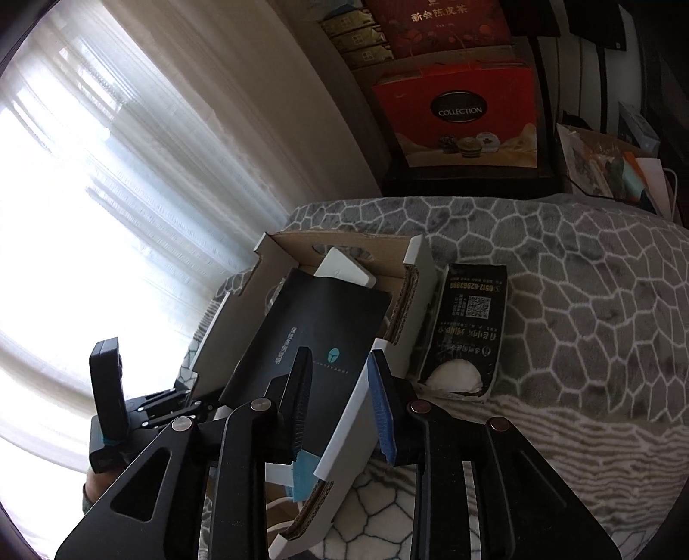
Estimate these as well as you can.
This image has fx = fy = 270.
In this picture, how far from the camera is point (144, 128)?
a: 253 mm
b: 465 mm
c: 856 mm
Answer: a: 253 mm
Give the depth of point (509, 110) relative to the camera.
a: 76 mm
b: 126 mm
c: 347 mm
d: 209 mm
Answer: c: 347 mm
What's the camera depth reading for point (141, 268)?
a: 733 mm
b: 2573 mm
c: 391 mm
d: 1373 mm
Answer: c: 391 mm
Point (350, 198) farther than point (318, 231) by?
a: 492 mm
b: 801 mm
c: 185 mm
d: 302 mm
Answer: d: 302 mm
